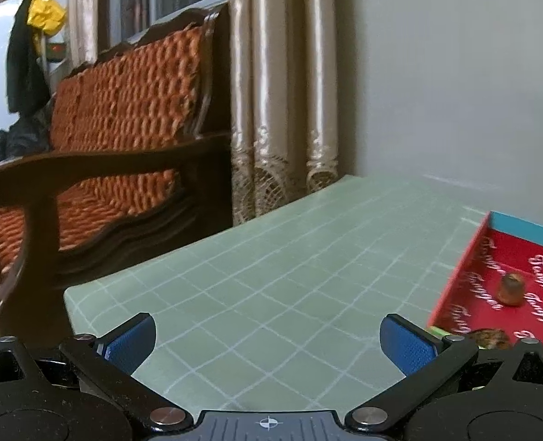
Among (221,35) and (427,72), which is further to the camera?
(221,35)

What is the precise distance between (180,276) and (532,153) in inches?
22.36

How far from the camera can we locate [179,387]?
7.71 inches

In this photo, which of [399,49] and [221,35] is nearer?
[399,49]

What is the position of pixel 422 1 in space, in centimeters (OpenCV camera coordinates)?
(28.0, -40.8, 49.7)

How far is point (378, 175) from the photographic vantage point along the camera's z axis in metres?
0.68

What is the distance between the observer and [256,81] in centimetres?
61.3

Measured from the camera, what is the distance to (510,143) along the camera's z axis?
0.47 metres

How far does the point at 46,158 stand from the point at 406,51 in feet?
2.14

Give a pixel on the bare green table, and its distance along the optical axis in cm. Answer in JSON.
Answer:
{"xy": [269, 265], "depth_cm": 34.3}

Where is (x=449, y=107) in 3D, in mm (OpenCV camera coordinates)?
(319, -206, 536)

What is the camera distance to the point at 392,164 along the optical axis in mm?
652

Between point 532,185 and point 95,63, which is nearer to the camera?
point 532,185

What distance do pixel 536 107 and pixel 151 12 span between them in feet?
4.54

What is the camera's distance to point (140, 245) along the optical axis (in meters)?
0.69

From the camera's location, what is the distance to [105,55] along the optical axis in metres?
1.19

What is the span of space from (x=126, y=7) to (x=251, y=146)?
1.50 metres

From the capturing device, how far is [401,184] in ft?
2.07
